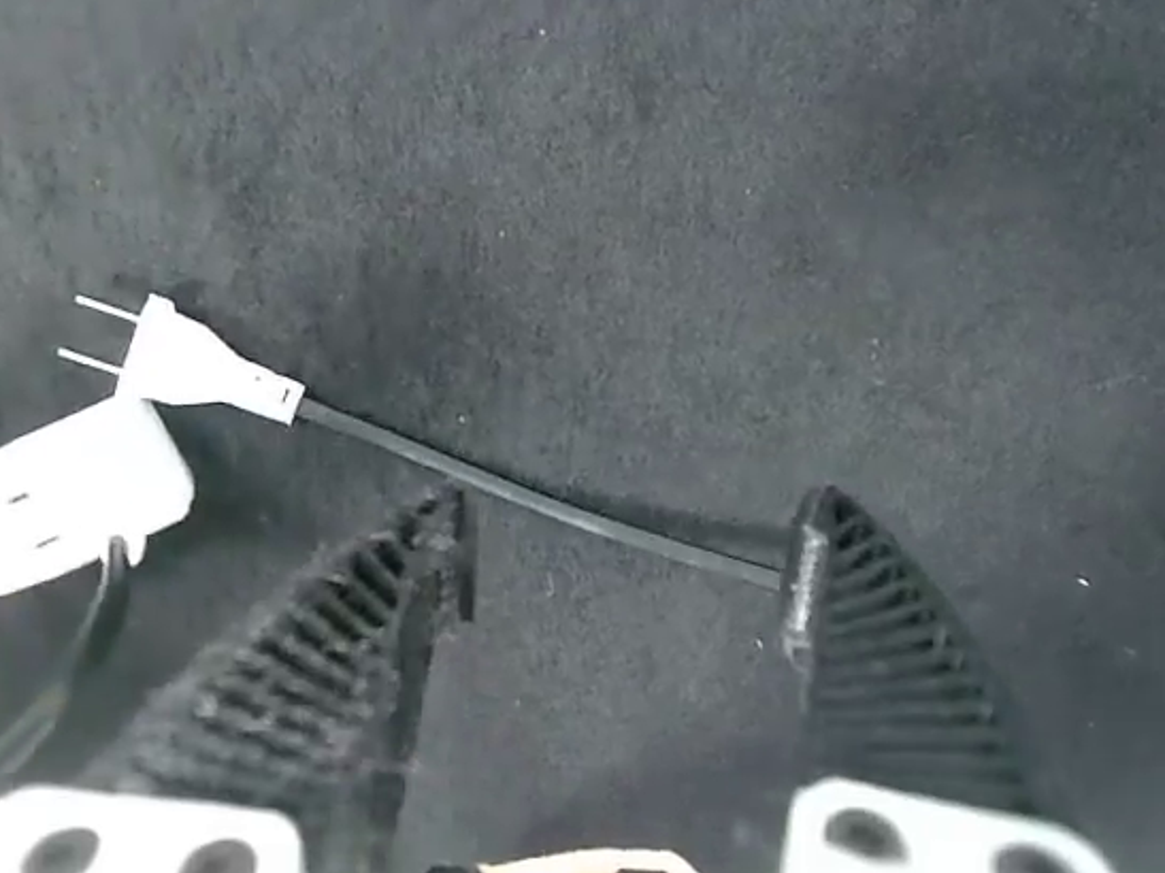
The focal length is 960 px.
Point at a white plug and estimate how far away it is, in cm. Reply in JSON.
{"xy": [35, 509], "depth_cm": 22.5}
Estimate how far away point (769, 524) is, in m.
0.236
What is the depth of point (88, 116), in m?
0.214
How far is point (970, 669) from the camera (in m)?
0.092
